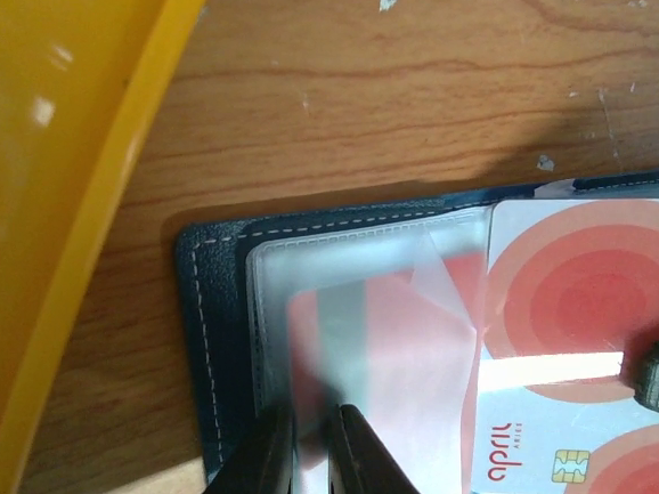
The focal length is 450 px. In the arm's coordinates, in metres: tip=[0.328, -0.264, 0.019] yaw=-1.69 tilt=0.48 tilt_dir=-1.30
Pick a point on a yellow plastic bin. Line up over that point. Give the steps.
Yellow plastic bin: at (54, 82)
Spot straight below the gripper: (309, 432)
Gap right in the picture ~ -0.039 m
Gap up in the picture ~ 0.069 m
Picture right, in the arm's axes = (cos(yaw), sin(yaw)) = (cos(-1.69), sin(-1.69)) = (-0.119, -0.993)
Picture up, in the arm's axes = (-sin(yaw), cos(yaw)) = (0.993, -0.119)
Move = gap right * picture right + gap up * picture up = -0.039 * (-0.119, -0.993) + 0.069 * (0.993, -0.119) = (0.073, 0.031) m
New position = tip + move = (0.328, -0.264) + (0.073, 0.031) = (0.401, -0.233) m
Distance to move = sqrt(0.073**2 + 0.031**2) = 0.079 m
Already lined up (within 0.02 m)? 0.079 >= 0.02, so no
